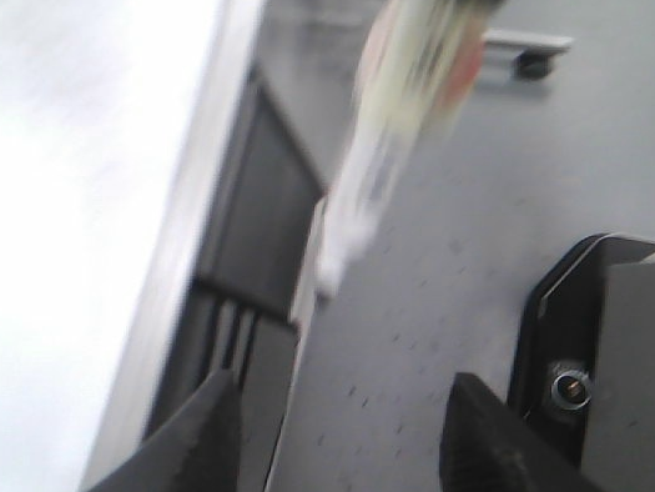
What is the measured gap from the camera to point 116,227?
0.876ft

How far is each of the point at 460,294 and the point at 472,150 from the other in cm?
27.0

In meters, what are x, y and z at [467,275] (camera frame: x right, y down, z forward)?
(0.243, 0.051, 1.066)

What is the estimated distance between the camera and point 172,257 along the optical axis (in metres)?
0.280

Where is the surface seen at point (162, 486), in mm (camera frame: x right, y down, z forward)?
(-20, 28, 74)

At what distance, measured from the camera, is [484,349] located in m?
1.030

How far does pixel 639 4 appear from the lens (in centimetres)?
115.5

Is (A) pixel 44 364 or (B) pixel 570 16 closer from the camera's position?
(A) pixel 44 364

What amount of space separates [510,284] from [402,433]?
0.312 m

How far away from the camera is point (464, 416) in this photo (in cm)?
10.1

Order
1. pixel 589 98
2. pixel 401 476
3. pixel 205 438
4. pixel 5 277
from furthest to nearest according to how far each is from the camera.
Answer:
pixel 589 98, pixel 401 476, pixel 5 277, pixel 205 438

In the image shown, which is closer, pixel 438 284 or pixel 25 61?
pixel 25 61

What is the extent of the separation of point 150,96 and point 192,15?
0.046 metres

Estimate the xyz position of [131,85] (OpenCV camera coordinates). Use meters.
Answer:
(-0.085, -0.070, 0.272)

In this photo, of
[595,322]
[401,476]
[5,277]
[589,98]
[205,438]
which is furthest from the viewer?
[589,98]

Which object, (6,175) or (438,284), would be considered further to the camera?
(438,284)

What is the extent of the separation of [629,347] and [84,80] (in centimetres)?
70.2

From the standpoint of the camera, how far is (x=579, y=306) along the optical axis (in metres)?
0.892

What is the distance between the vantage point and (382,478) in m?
1.011

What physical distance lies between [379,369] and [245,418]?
0.557 metres

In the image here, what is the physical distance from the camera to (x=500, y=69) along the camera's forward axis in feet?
3.804

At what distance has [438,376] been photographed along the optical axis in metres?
1.031

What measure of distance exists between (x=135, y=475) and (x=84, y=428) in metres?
0.202
